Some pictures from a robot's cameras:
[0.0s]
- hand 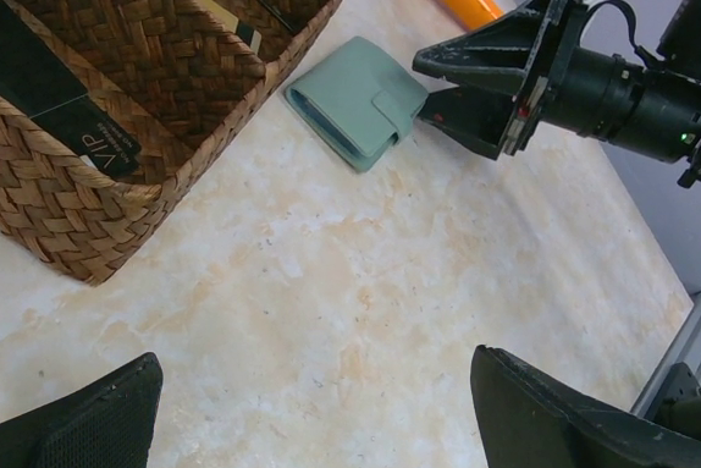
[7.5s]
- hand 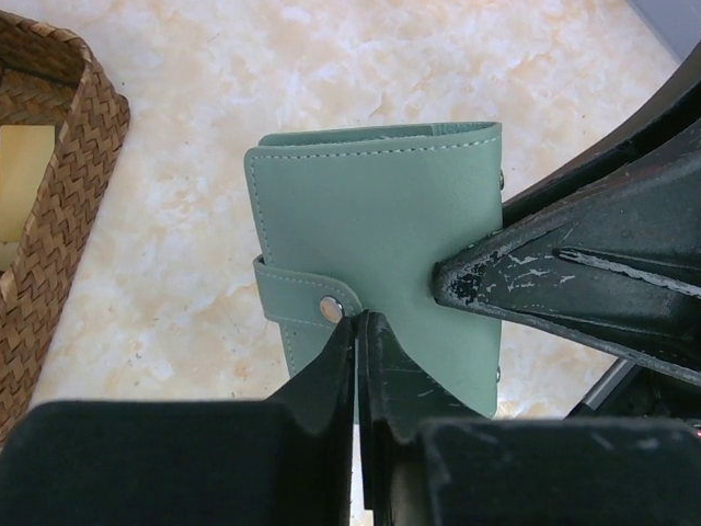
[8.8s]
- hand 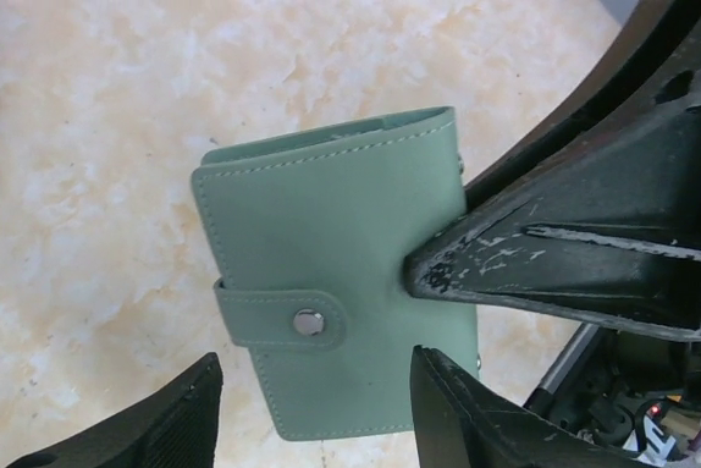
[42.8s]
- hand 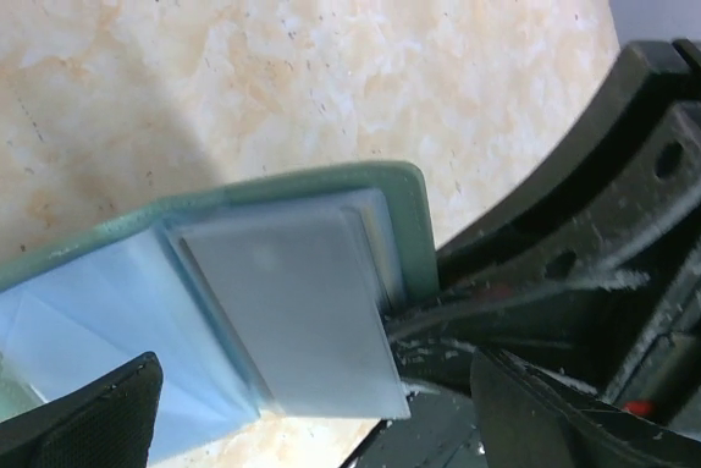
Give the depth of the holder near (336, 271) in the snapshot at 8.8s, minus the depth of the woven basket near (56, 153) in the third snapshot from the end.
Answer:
-12 centimetres.
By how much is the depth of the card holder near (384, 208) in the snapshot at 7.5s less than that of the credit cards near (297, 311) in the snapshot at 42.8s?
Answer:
3 centimetres.
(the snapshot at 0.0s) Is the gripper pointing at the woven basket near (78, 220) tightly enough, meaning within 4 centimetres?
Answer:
No.
